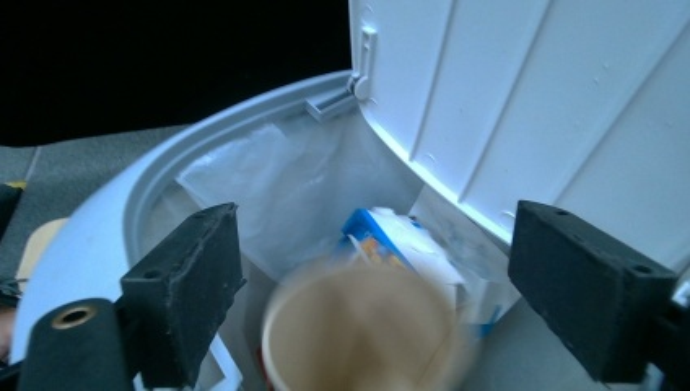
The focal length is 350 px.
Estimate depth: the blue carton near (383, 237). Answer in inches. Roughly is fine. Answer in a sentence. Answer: Its depth is about 9 in.
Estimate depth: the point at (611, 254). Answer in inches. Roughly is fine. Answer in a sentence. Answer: Its depth is about 3 in.
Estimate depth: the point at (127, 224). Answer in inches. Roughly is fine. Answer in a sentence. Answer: Its depth is about 5 in.
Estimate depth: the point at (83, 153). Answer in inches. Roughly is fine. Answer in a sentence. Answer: Its depth is about 57 in.
